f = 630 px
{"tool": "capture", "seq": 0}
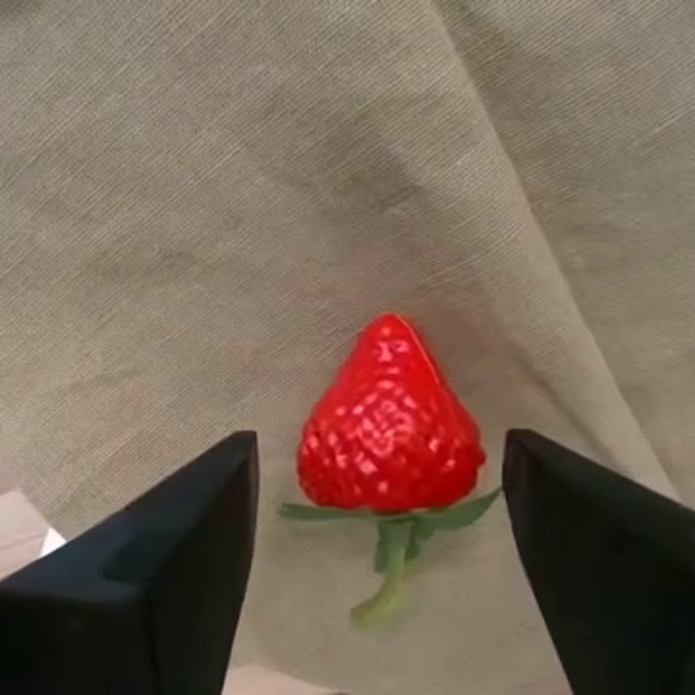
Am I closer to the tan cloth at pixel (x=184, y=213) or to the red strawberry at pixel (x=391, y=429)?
The red strawberry.
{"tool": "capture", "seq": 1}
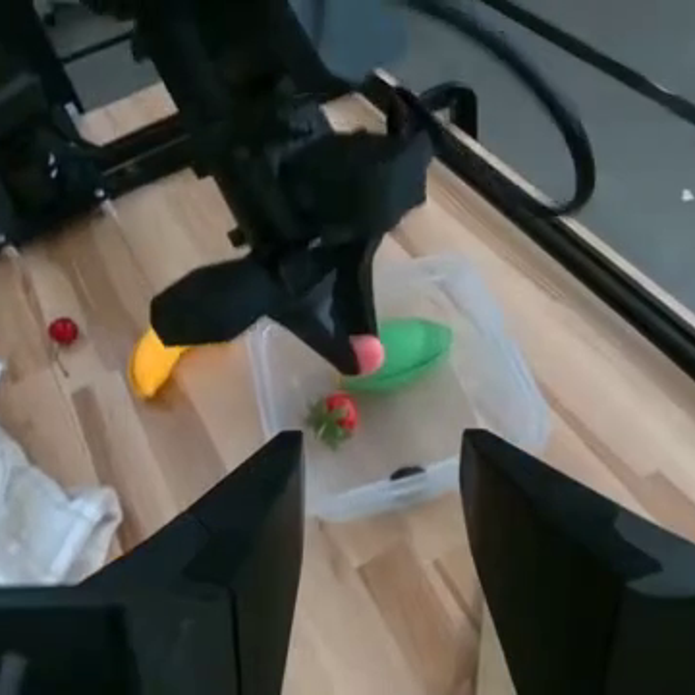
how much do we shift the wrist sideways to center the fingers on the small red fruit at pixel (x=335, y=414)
0.8 centimetres to the left.
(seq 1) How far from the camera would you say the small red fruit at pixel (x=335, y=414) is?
43.3 centimetres.
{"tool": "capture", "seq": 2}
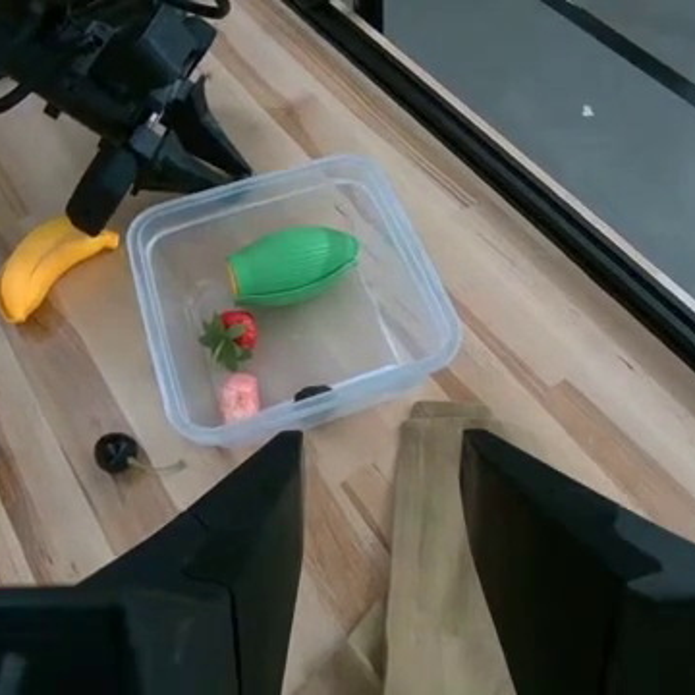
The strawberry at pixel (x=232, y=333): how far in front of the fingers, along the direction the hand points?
27.7 centimetres.
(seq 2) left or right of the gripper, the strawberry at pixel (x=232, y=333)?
Left.
